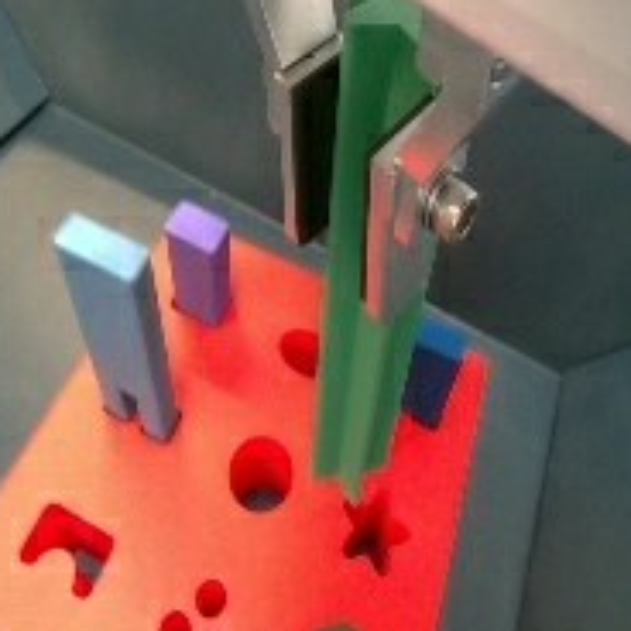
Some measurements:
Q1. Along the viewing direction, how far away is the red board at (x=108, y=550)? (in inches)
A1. Its depth is about 11.3 in.

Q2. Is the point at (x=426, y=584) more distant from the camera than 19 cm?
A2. Yes.

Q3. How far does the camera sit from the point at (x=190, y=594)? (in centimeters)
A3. Roughly 26.1 cm from the viewpoint.

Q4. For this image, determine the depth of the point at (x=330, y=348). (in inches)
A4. I'd estimate 7.7 in.

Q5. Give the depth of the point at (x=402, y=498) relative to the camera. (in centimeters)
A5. Close to 29.6 cm.

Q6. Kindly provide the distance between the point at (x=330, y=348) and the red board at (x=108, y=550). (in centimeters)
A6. About 17.4 cm apart.

